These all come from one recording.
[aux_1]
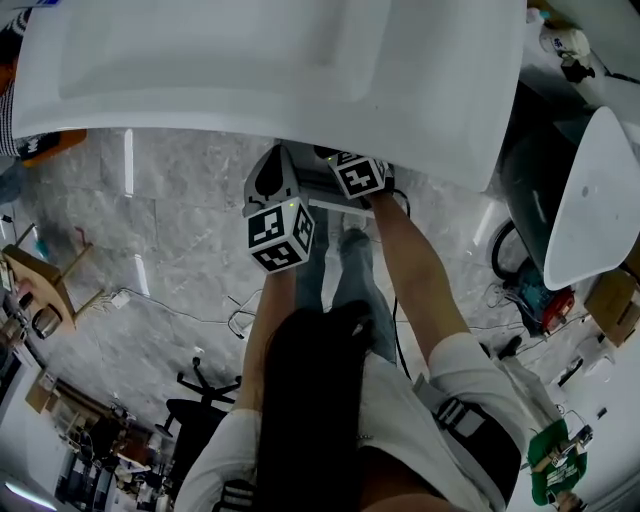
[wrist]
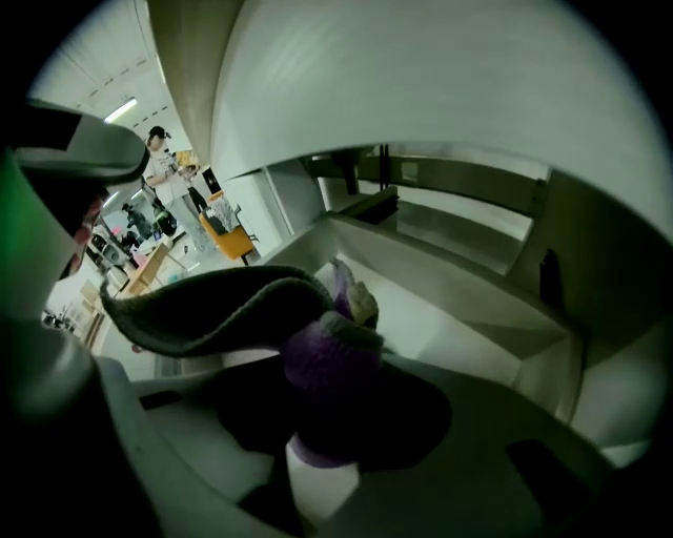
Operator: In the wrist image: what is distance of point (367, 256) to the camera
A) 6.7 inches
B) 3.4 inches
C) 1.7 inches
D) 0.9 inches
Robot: A)
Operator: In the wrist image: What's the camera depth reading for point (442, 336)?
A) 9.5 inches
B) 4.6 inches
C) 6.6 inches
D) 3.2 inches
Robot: B)
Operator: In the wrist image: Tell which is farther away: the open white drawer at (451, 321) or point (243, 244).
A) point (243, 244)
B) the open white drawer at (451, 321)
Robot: A)
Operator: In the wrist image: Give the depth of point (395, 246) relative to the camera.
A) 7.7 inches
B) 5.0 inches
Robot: B)
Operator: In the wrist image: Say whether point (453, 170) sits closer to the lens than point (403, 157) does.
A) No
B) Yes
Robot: B)
